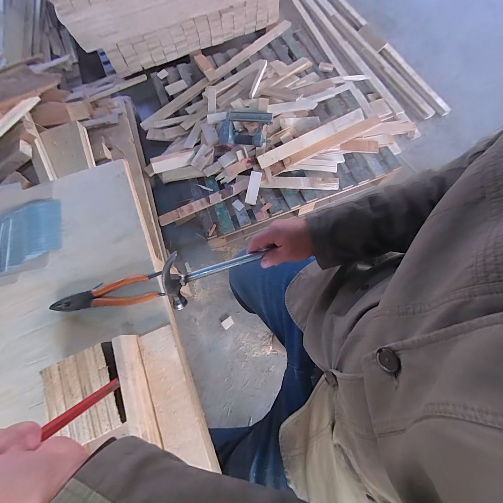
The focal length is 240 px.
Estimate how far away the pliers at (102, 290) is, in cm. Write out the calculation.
Opposite edges: (49, 308), (160, 272)
True size across the line of sight ≈ 21.7 cm
Apparent size = √((160 - 49)² + (308 - 272)²) = 117 px
Depth = focal length · true size / apparent size = 240 · 21.7 / 117 = 44.5 cm
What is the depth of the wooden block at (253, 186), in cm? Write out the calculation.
Opposite edges: (257, 171), (249, 205)
True size across the line of sight ≈ 15.7 cm
Apparent size = √((257 - 249)² + (205 - 171)²) = 35 px
Depth = focal length · true size / apparent size = 240 · 15.7 / 35 = 107.7 cm
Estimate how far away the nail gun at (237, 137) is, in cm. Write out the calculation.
Opposite edges: (221, 123), (272, 123)
True size across the line of sight ≈ 22.7 cm
Apparent size = 272 - 221 = 51 px
Depth = focal length · true size / apparent size = 240 · 22.7 / 51 = 106.8 cm
